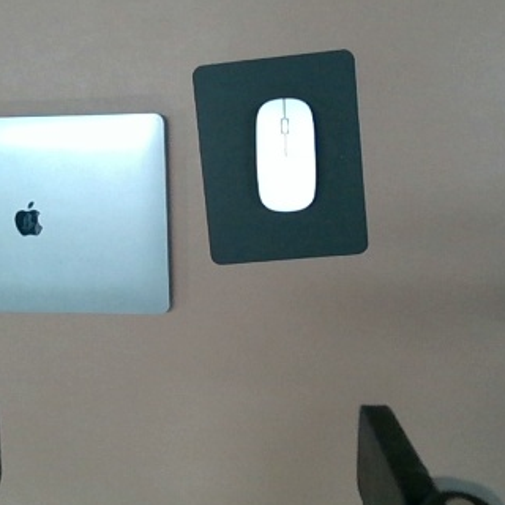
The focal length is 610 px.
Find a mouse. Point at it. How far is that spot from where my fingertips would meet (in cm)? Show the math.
Where the fingertips would meet: pixel (178, 437), depth ≈ 16.4 cm
Mouse: pixel (288, 153), depth ≈ 61.3 cm
Forward = object depth - fingertip depth = 61.3 - 16.4 = 44.9 cm
Right of the fingertips ≈ 8.2 cm
Down from the fingertips ≈ -11.4 cm
Straight-line distance = √(forward² + right² + down²) = √(44.9² + 8.2² + (-11.4)²) = 47.0 cm
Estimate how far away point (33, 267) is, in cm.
66.2
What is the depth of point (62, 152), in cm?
64.3
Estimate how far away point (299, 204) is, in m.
0.62
